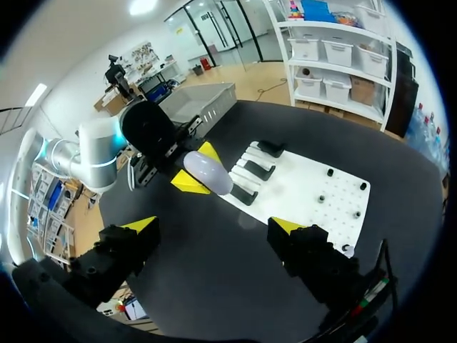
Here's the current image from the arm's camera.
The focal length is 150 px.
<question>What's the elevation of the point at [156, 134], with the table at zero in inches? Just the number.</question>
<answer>7.0</answer>
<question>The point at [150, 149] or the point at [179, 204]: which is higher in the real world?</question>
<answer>point at [150, 149]</answer>
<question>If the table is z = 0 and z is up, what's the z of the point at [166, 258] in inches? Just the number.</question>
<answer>0.0</answer>
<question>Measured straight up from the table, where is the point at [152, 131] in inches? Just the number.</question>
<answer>7.3</answer>
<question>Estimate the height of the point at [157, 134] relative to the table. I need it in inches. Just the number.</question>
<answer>7.0</answer>
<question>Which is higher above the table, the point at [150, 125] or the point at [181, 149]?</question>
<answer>point at [150, 125]</answer>
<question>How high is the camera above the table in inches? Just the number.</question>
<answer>10.5</answer>
